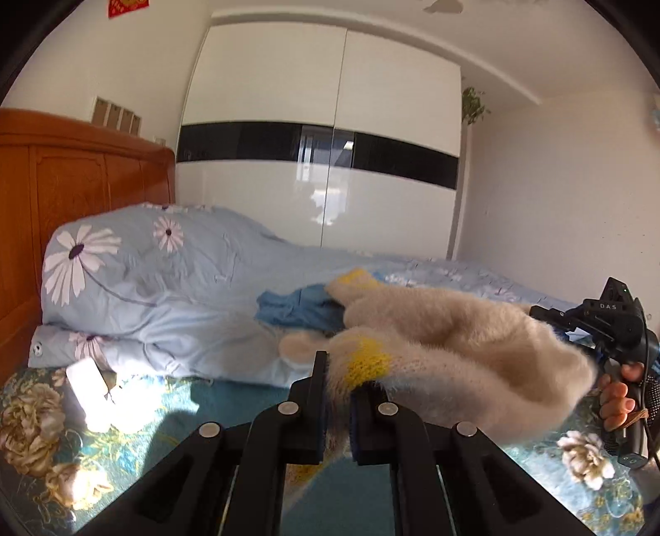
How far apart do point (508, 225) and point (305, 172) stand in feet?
7.708

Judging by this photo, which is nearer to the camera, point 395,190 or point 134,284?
point 134,284

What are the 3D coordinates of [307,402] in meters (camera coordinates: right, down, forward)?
(-0.008, 0.046, 0.080)

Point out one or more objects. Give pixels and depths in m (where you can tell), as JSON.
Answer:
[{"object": "fluffy cream knitted sweater", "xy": [454, 331]}, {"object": "teal floral bedspread", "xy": [230, 410], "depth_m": 0.343}, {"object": "pale blue daisy-print quilt", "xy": [163, 268], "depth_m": 0.573}, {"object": "crumpled blue garment", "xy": [292, 308], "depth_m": 0.573}, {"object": "orange wooden headboard", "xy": [80, 197]}, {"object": "black band", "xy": [274, 142]}]

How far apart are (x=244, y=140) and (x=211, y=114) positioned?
33.1cm

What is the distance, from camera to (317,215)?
1.697m

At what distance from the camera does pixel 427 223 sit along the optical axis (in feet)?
6.118

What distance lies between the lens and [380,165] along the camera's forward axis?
1.678 m

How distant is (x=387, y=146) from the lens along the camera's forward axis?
164.7cm

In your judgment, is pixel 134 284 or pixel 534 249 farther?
pixel 534 249

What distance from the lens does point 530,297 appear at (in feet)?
3.021

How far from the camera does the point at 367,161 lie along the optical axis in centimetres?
165.6

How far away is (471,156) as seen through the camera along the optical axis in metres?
2.965

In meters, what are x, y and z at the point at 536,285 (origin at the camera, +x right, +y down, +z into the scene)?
(2.088, 0.121, 1.967)

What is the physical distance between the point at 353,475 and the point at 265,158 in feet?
5.488

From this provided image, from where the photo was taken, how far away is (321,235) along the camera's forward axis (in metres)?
1.738

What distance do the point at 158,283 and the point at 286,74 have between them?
5.342 ft

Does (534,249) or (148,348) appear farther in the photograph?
(534,249)
